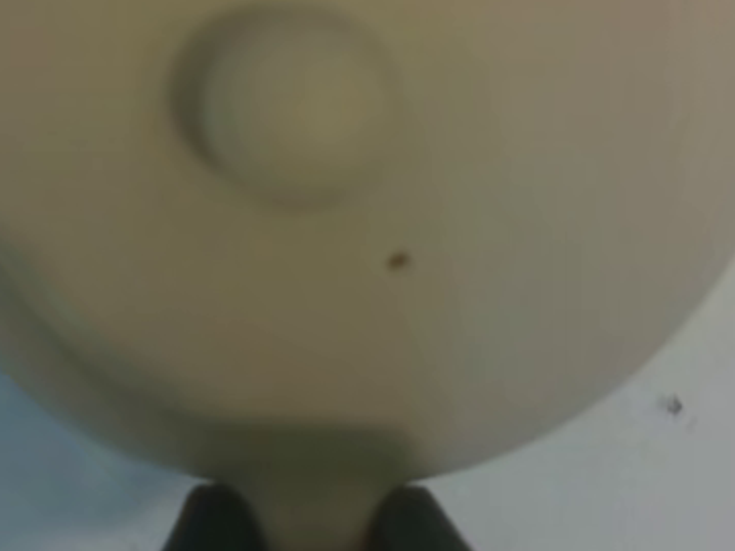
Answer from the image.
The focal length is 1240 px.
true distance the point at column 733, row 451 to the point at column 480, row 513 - 1.5 inches
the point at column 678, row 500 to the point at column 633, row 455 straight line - 0.4 inches
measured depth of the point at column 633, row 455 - 7.6 inches
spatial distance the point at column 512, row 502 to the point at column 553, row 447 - 0.4 inches
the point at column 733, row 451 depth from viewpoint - 7.7 inches
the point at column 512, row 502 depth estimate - 7.7 inches
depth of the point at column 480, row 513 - 7.8 inches
